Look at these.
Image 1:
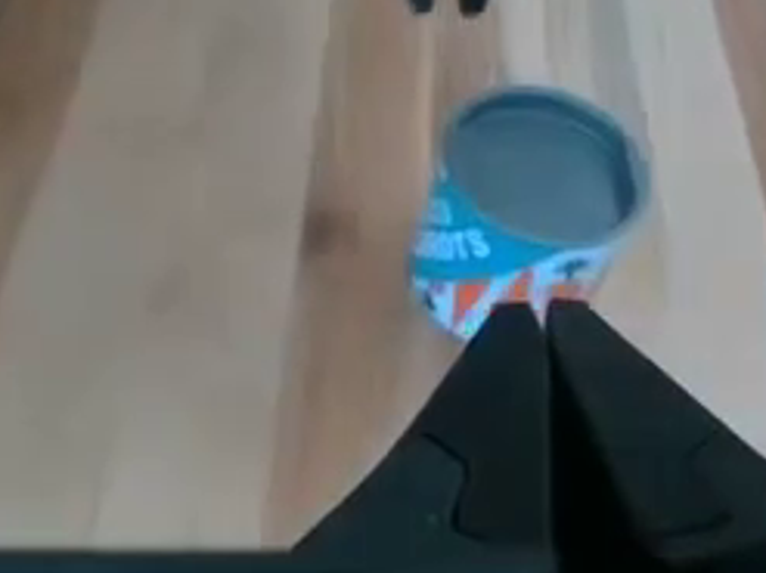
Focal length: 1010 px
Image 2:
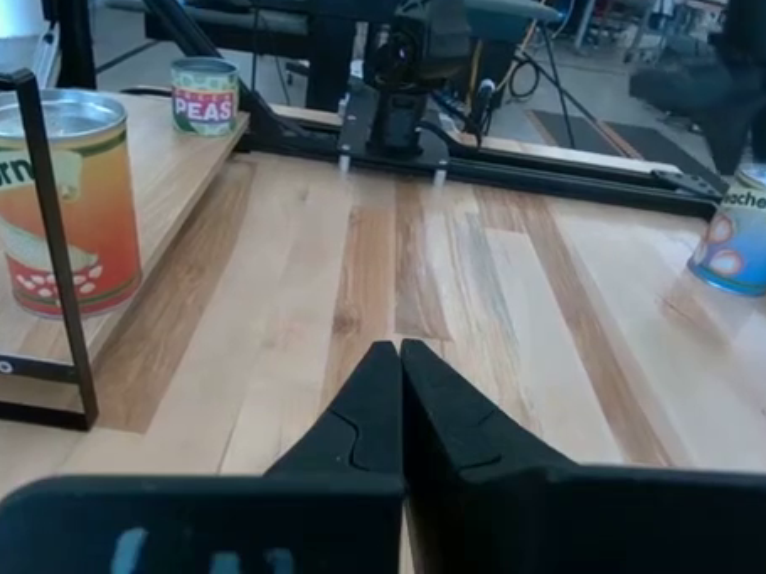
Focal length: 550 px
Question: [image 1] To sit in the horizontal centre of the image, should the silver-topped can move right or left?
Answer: Left

